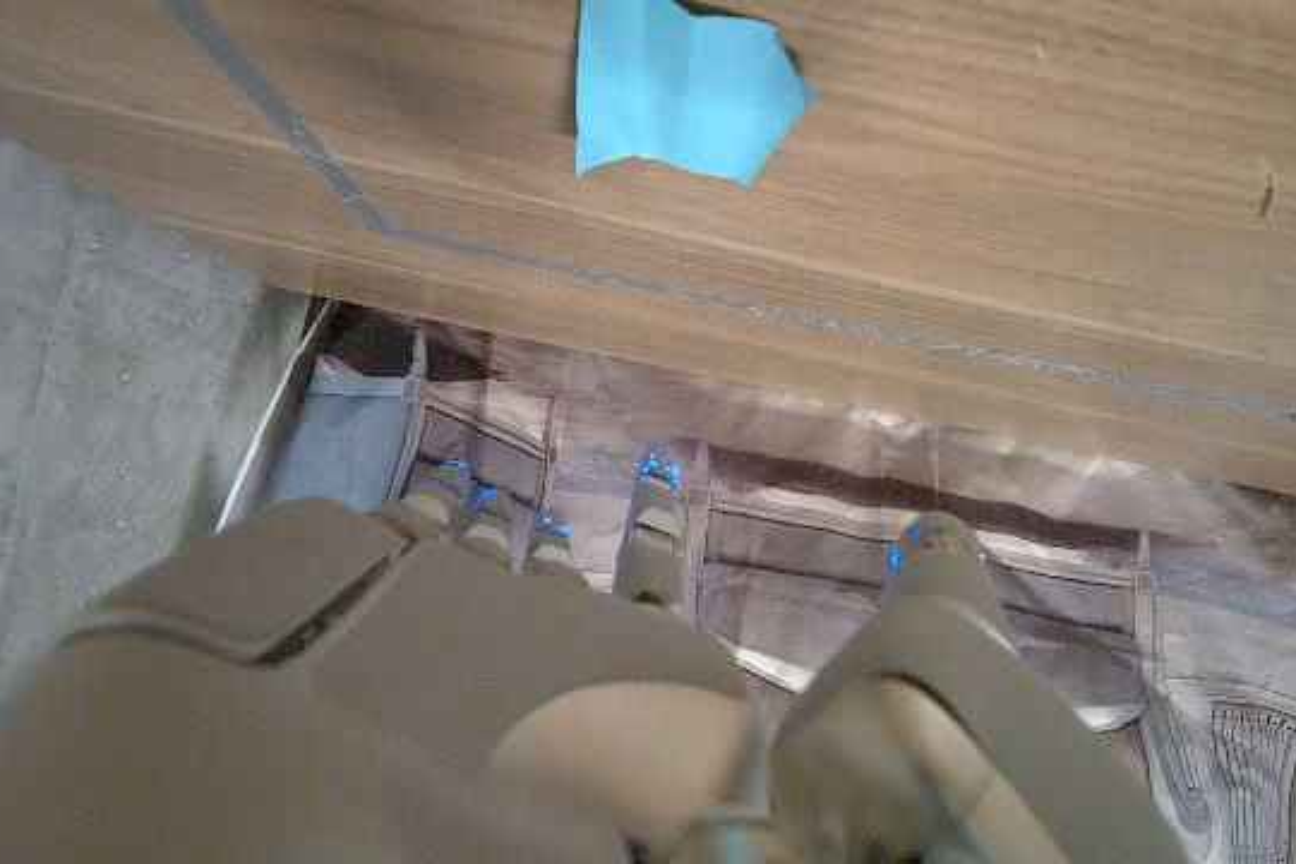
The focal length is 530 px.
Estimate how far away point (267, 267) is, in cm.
52.6
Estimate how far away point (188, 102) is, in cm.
24.9
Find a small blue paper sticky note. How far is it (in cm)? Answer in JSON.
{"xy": [694, 94], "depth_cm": 17.2}
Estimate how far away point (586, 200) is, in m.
0.265
